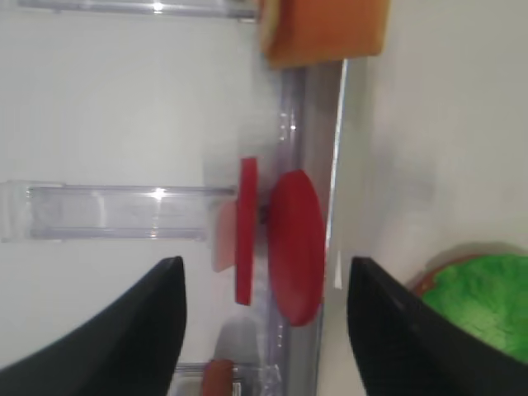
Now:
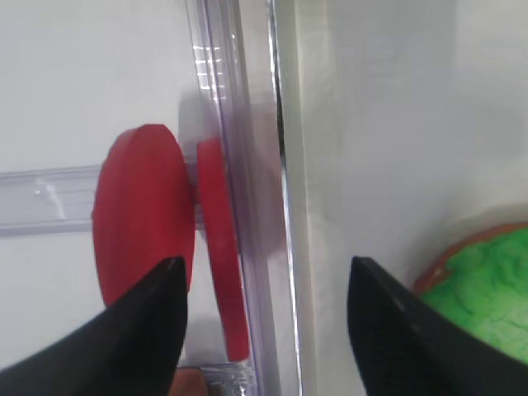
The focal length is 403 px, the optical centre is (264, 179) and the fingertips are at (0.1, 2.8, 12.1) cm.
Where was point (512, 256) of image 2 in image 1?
[477, 275]
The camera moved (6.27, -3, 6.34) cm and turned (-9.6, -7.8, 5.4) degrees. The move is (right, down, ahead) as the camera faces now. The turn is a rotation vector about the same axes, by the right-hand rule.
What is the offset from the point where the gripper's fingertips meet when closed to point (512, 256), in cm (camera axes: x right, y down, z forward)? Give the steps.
Match in image 1: (477, 275)
Lens distortion: small
With the camera's turn undone = (477, 275) rotated by (9.6, 7.8, -5.4) degrees = (553, 187)
Disparity in y = 187 - 256 = -69 px
Pixels from centre = 187 - 179 = 8 px
Depth = (focal length · move down - pixels from centre · move ahead) / disparity = (403 · (-3) - 8 · 6.34) / (-69) = (-1209 - 50.72) / (-69) = -1259.72 / (-69) = 18.3 cm
Right of the camera ≈ 11.1 cm
Down from the camera ≈ 3.4 cm
From the fingertips = (right, down, depth) - fingertips = (11.1, 3.4, 18.3) - (0.1, 2.8, 12.1) = (11.0, 0.6, 6.2) cm
Between the fingers? no
